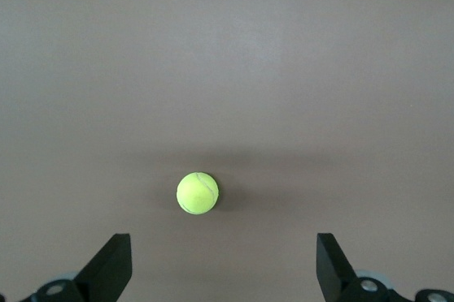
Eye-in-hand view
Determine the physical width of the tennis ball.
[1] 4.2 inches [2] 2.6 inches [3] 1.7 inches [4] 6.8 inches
[2] 2.6 inches
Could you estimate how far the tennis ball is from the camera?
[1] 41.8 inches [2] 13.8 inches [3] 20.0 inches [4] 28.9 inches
[3] 20.0 inches
